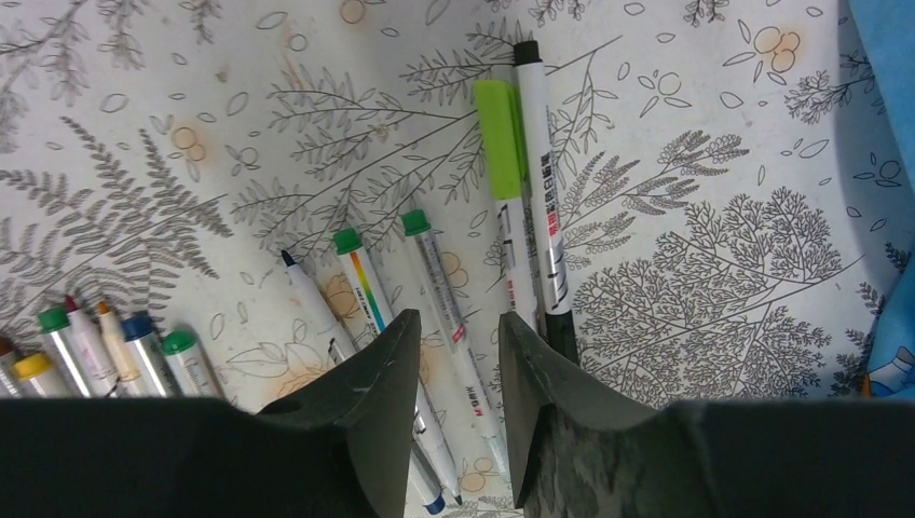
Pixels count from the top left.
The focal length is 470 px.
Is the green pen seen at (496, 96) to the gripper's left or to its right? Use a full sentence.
Horizontally, the green pen seen at (496, 96) is offset from the gripper to the right.
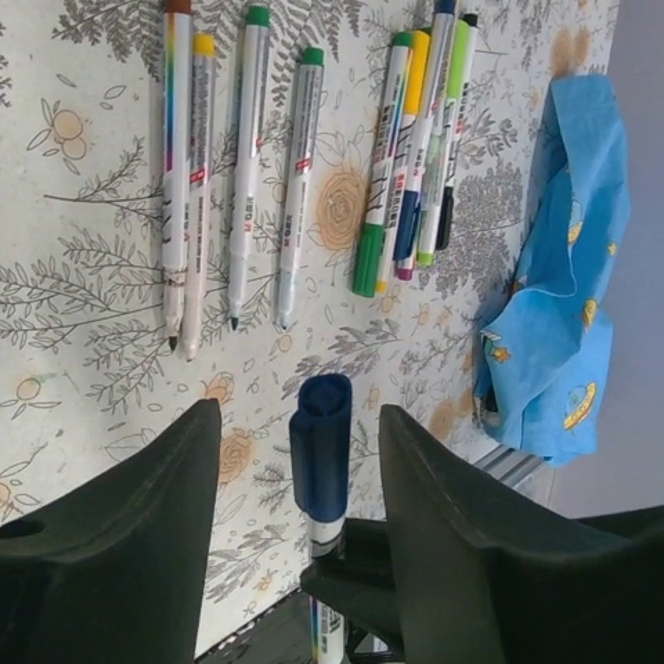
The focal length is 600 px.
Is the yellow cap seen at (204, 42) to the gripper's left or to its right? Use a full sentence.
Horizontally, the yellow cap seen at (204, 42) is offset from the gripper to the left.
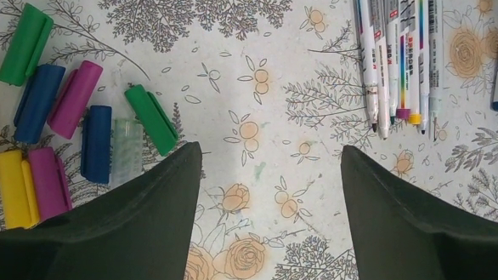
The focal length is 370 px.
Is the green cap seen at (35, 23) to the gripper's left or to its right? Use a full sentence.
Horizontally, the green cap seen at (35, 23) is offset from the gripper to the left.
